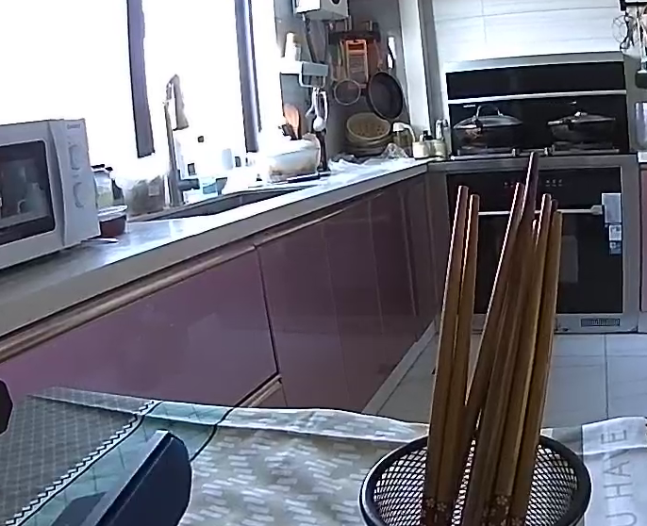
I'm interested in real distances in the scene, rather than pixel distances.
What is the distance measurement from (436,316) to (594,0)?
178.1cm

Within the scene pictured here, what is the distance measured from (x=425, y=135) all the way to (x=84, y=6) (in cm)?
182.9

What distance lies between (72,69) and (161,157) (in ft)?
1.352

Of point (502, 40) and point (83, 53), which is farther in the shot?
point (502, 40)

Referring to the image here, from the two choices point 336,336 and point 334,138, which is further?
point 334,138

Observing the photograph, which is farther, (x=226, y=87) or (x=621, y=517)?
(x=226, y=87)

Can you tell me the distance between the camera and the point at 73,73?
161.4cm

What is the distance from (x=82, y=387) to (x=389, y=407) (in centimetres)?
136.1

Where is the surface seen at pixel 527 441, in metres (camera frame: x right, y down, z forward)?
(0.084, 0.076, 0.225)

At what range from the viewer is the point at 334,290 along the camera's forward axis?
65.54 inches

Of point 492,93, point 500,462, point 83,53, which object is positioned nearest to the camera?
point 500,462

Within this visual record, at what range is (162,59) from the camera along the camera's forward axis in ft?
6.596

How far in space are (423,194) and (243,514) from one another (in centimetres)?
225.1

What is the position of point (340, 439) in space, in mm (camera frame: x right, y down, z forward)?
(10, 134, 428)

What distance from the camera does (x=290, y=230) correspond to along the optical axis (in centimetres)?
143.9

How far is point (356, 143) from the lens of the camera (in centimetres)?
292.0

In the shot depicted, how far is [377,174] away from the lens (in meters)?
2.025

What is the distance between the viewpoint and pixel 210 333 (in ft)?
3.669

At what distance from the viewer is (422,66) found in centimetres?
287.8

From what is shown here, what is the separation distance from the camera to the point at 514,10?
2650mm

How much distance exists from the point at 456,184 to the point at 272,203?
124.4cm

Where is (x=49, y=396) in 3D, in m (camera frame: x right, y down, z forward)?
(-0.310, 0.143, 0.583)

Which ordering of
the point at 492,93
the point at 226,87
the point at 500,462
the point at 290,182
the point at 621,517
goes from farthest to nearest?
the point at 492,93 → the point at 226,87 → the point at 290,182 → the point at 621,517 → the point at 500,462
